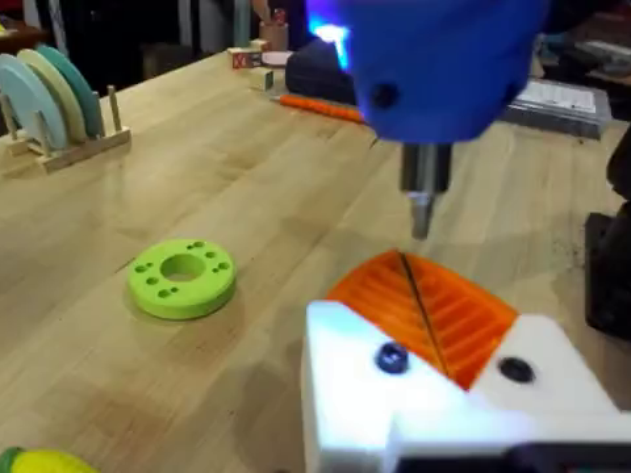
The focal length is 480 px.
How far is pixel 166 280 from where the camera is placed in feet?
1.27

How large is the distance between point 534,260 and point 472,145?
27.2 centimetres

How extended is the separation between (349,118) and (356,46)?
26.38 inches

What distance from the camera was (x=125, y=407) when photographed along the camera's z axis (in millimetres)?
311

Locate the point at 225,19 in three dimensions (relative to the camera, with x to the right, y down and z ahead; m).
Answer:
(-0.486, -1.170, 2.564)

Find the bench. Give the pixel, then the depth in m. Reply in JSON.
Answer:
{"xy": [251, 171], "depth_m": 0.593}

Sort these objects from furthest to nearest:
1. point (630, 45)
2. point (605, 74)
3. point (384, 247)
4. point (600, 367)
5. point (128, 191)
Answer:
point (630, 45) → point (605, 74) → point (128, 191) → point (384, 247) → point (600, 367)

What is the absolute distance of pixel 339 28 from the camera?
0.331 feet

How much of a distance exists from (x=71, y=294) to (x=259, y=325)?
16.1 cm

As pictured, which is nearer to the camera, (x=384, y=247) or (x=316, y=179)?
(x=384, y=247)

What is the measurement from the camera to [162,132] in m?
0.66

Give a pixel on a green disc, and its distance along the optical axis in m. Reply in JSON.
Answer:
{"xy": [183, 277], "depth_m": 0.416}

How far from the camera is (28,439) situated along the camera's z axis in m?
0.29

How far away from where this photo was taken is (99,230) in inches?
18.33

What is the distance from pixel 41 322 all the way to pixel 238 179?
27.8 cm

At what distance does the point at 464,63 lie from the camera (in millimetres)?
93

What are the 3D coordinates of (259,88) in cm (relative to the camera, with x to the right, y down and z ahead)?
(-9.8, -25.9, 83.7)

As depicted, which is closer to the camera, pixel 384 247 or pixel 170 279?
pixel 170 279

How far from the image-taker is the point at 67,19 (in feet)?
7.07
